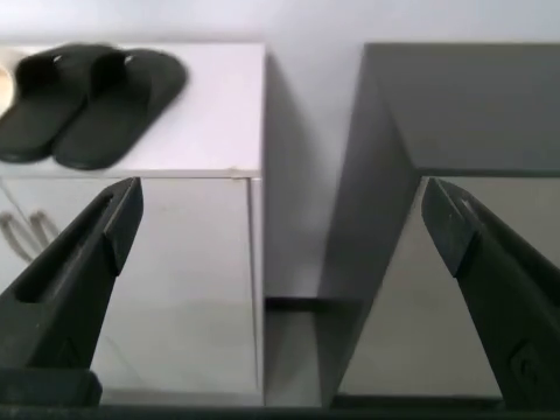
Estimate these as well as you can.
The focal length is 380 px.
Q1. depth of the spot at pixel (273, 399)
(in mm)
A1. 847mm

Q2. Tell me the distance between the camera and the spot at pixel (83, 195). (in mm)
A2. 365mm

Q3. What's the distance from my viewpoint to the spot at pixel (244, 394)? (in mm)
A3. 827mm

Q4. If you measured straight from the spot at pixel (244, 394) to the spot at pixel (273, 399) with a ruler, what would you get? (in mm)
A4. 69mm

